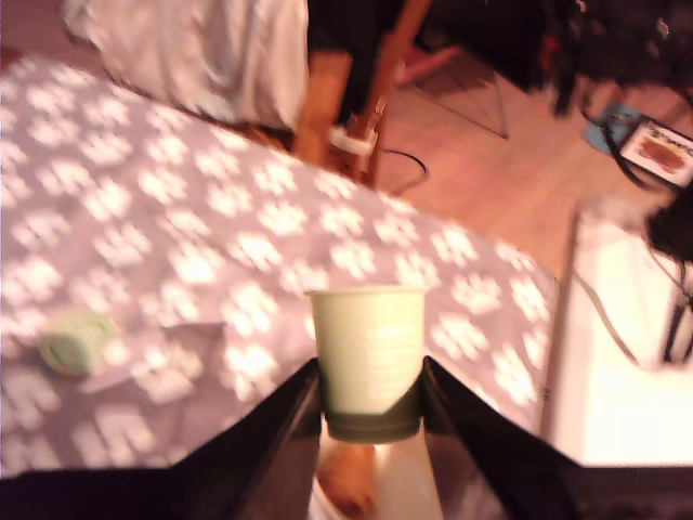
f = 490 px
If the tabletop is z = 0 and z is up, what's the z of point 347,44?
Around 3.4 cm
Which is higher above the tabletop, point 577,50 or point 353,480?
Point 577,50
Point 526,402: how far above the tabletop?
Around 0.0 cm
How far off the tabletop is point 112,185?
Around 0.0 cm
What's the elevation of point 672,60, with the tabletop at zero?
Around 15.3 cm
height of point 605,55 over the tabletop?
Around 14.3 cm
